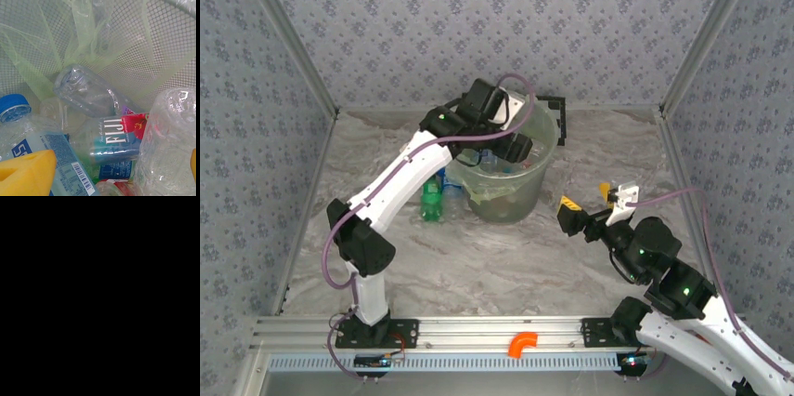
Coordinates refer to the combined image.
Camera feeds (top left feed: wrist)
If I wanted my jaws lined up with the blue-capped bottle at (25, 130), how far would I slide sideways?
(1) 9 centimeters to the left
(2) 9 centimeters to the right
(1) 9 centimeters to the left

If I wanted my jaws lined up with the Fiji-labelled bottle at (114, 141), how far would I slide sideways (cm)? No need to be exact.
1 centimeter to the left

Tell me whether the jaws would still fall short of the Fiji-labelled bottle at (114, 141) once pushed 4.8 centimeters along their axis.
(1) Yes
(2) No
(1) Yes

